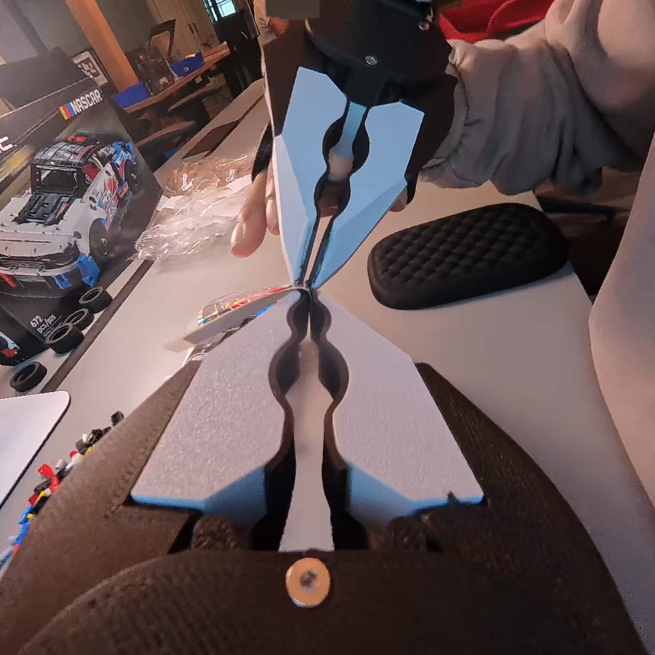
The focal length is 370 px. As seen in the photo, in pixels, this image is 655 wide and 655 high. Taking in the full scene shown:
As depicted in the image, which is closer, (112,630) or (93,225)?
(112,630)

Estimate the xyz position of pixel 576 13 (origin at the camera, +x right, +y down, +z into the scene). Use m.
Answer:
(0.179, -0.227, 0.276)

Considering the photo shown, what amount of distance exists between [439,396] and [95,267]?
0.68 meters

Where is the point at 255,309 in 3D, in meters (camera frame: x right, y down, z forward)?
(-0.040, -0.010, 0.201)

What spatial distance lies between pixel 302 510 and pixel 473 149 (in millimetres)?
301

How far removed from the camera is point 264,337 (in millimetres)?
104

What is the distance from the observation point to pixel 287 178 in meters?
0.15

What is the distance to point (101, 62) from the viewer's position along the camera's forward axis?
3.57 m

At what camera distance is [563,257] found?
13.52 inches

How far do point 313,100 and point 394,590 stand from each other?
179 millimetres

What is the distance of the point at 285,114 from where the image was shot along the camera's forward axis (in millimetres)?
160

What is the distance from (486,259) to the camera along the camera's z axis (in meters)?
0.35

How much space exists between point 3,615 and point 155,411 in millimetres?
38

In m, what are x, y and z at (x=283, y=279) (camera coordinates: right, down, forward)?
(-0.058, -0.063, 0.476)

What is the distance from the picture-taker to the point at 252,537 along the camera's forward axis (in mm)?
253

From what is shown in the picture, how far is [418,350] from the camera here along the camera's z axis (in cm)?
33.0

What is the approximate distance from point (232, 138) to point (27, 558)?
1089 millimetres

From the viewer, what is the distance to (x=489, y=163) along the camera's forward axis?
312 mm

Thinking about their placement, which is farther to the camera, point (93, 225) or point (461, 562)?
point (93, 225)

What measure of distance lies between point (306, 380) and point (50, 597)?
29.4 cm
